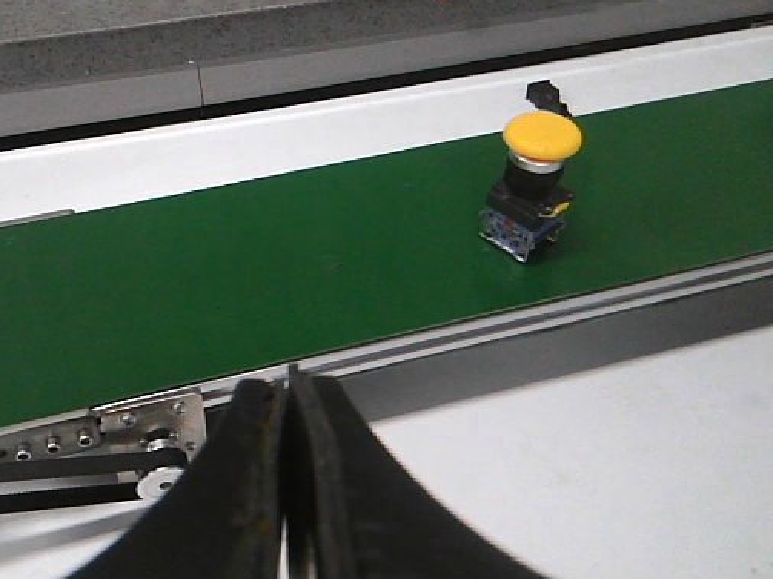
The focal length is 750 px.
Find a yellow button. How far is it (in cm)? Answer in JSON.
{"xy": [543, 135], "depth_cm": 38.7}
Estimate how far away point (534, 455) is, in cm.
41.0
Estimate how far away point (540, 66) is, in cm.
69.6
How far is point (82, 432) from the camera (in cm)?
36.0
